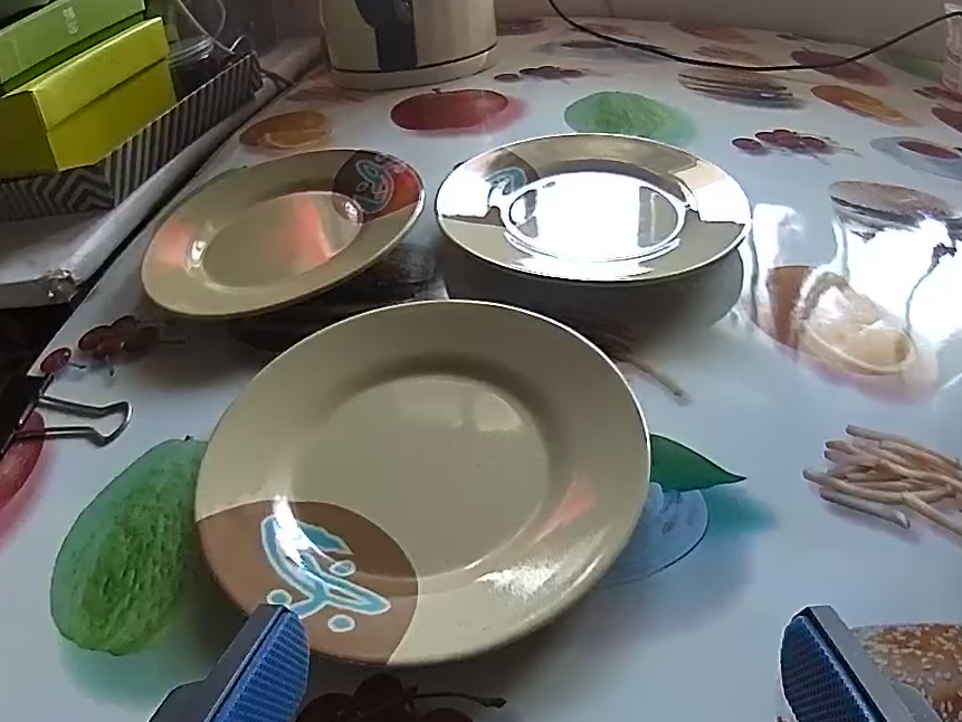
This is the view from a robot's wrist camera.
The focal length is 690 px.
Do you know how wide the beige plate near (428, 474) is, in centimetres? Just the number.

14.6

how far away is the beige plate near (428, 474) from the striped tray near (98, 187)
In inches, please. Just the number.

14.0

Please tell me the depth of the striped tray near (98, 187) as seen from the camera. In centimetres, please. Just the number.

37.8

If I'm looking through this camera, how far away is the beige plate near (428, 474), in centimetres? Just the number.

22.3

